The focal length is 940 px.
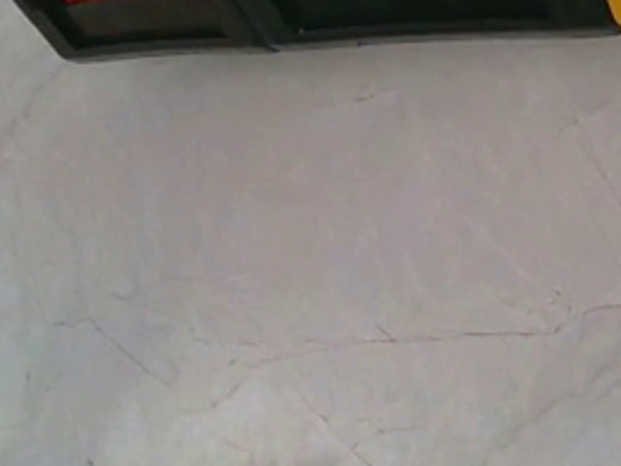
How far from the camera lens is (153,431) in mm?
383

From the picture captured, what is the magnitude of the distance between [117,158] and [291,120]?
10.5 cm

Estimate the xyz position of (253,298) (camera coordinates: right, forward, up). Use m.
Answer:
(-0.020, 0.346, -0.023)

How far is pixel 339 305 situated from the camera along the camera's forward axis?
316mm

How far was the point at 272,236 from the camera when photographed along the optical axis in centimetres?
34.0

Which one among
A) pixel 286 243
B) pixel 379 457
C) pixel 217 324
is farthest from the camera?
pixel 217 324

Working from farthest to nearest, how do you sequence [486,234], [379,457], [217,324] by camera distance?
[217,324] → [379,457] → [486,234]

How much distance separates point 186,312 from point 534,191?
0.526 feet

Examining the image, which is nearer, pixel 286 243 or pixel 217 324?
pixel 286 243

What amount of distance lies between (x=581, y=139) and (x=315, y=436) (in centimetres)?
13.7

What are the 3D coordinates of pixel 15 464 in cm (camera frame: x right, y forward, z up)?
(-13.3, 45.2, -10.5)

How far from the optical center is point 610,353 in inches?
9.68

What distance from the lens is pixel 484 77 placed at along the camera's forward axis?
0.277m

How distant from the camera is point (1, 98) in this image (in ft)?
1.571

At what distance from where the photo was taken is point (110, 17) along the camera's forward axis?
1.134 feet

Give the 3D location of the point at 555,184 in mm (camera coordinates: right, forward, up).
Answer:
(70, 259, 14)

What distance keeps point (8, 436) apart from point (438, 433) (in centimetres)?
25.0

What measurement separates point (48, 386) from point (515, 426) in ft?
0.797

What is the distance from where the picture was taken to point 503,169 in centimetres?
27.2

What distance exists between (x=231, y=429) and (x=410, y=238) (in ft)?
0.351

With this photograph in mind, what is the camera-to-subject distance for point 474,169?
0.279 meters

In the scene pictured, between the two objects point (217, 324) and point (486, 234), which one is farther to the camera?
point (217, 324)
